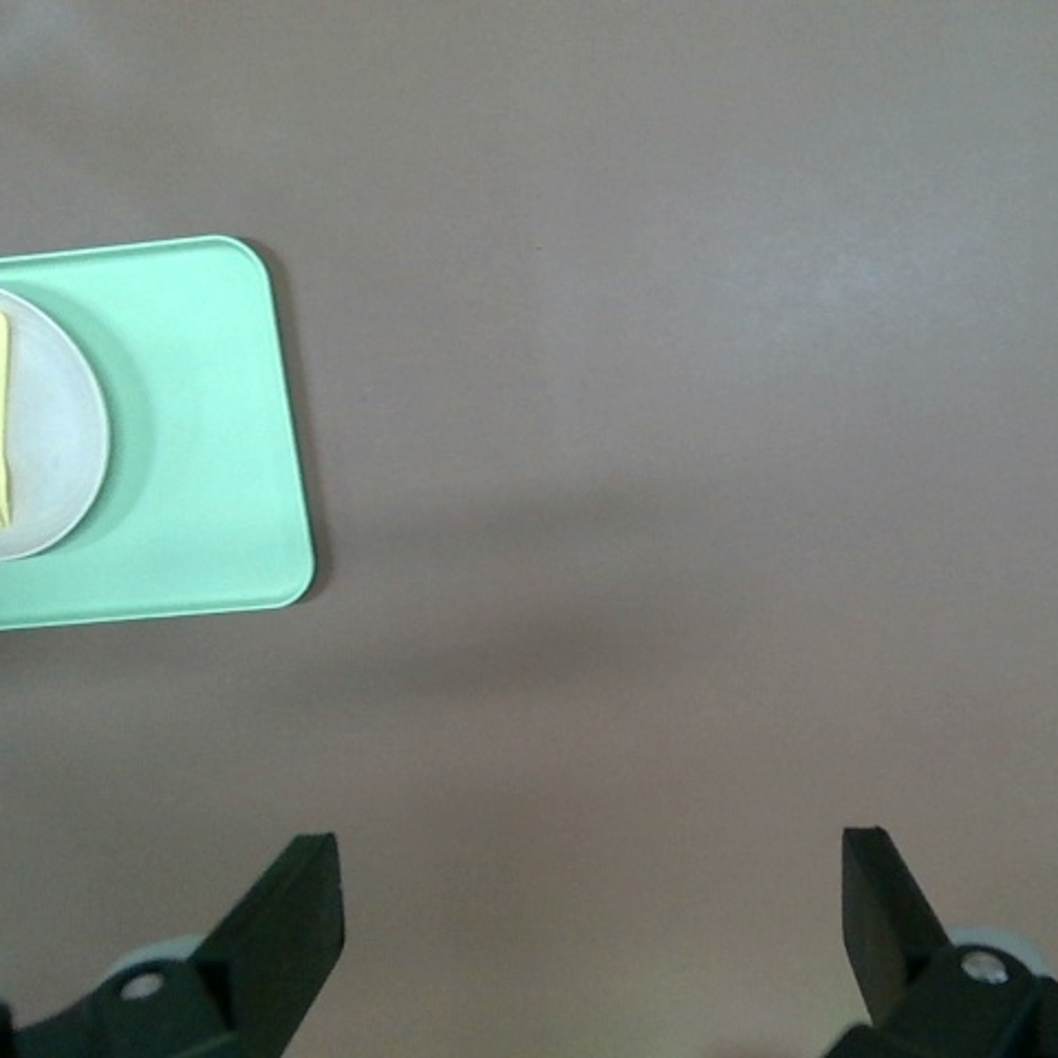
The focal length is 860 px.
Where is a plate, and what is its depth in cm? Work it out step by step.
Position in the image: (58, 419)
Edge pixels: (24, 300), (24, 556)
Span in the image = 556 - 300 = 256 px
Real span ≈ 18.5 cm
Depth = focal length · real span / span in the image = 860 · 18.5 / 256 = 62.1 cm
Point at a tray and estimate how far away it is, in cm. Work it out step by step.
Position in the image: (195, 527)
Edge pixels: (99, 249), (128, 618)
Span in the image = √((128 - 99)² + (618 - 249)²) = 370 px
Real span ≈ 26.8 cm
Depth = focal length · real span / span in the image = 860 · 26.8 / 370 = 62.3 cm
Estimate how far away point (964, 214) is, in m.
0.56
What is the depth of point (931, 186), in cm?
55.8
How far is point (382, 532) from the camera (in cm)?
62.1
